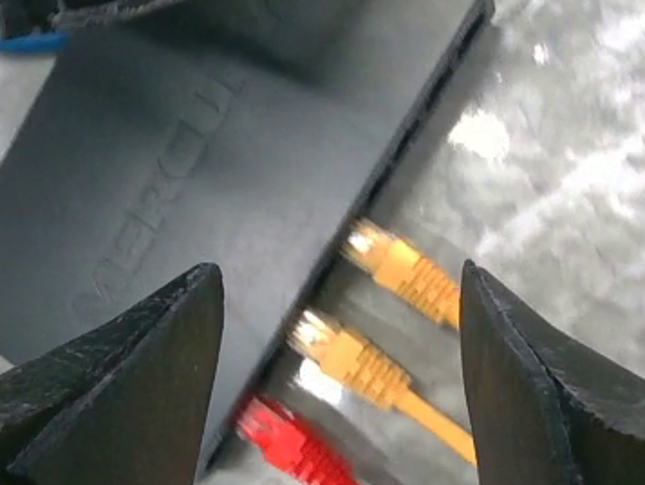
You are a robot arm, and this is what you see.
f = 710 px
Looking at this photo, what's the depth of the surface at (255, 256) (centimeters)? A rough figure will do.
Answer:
Roughly 19 cm from the viewpoint.
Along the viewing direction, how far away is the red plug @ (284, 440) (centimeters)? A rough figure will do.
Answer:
About 20 cm.
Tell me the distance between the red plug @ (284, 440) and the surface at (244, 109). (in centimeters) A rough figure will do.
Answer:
Roughly 9 cm in a straight line.
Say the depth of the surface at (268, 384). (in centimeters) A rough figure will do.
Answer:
Approximately 22 cm.
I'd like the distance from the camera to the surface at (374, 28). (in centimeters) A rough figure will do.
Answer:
Approximately 19 cm.
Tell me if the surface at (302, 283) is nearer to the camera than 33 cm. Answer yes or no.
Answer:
yes
